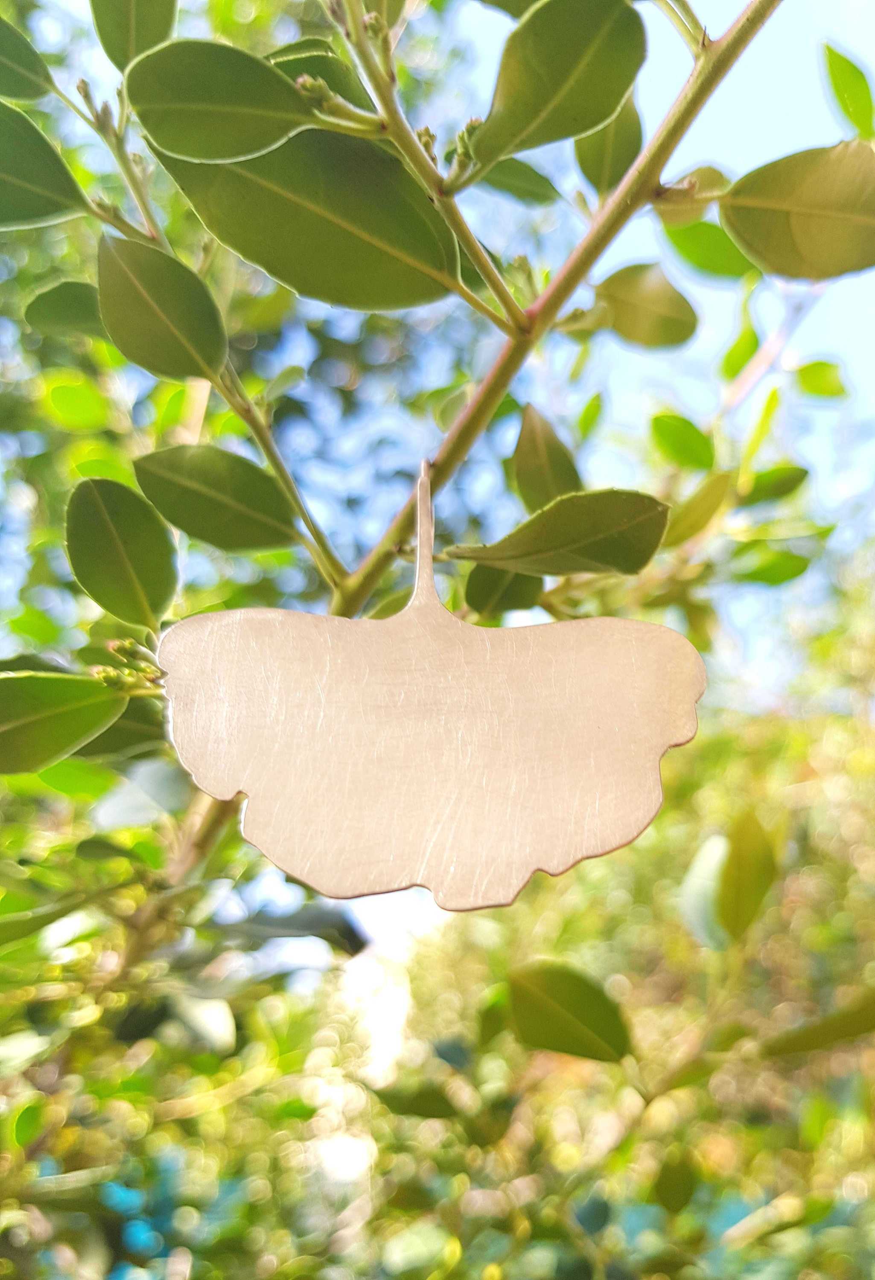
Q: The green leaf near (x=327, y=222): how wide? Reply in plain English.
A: About 2.0cm.
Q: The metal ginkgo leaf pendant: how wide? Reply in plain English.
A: The metal ginkgo leaf pendant: about 6.1cm.
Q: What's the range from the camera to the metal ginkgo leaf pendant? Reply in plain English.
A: The camera is 13.9cm from the metal ginkgo leaf pendant.
